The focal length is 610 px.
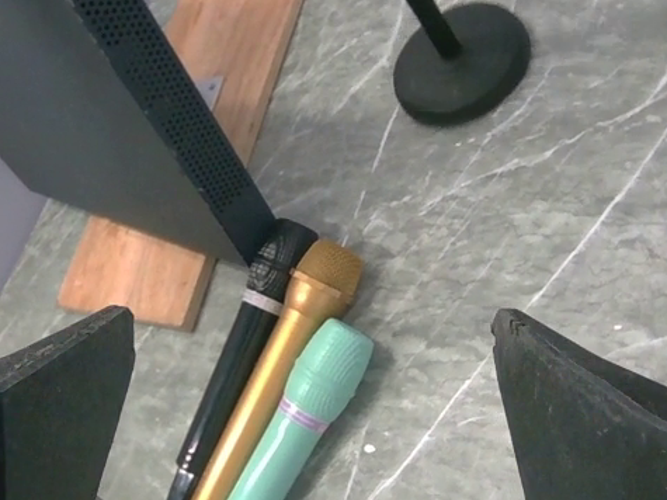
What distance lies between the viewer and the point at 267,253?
1.518 feet

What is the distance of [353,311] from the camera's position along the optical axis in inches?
17.75

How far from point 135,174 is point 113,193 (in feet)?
0.294

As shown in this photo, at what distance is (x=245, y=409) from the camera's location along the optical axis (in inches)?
16.94

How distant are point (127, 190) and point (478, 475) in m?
0.363

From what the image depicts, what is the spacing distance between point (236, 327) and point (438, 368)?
6.16 inches

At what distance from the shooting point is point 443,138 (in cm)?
46.6

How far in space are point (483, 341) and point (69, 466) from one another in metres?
0.307

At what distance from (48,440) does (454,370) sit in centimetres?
31.3

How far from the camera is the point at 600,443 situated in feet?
0.288

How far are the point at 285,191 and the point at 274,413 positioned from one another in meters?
0.202

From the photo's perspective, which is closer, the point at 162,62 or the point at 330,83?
the point at 162,62

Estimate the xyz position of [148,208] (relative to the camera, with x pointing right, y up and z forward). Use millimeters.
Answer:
(-161, 36, 530)

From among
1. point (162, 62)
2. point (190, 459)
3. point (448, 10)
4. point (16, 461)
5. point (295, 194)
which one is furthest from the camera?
point (295, 194)

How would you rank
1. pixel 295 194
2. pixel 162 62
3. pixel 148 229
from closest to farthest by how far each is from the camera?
pixel 162 62, pixel 295 194, pixel 148 229

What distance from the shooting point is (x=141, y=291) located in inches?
23.05

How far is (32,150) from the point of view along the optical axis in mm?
625

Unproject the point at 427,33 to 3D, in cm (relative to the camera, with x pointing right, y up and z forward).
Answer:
(7.0, 16.2, 45.3)

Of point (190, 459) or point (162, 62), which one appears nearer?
point (162, 62)

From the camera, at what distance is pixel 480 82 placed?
0.446m

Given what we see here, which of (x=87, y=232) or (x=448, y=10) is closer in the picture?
(x=448, y=10)

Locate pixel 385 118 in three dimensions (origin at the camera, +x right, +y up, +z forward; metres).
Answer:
(0.043, 0.110, 0.509)

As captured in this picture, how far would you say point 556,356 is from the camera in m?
0.107
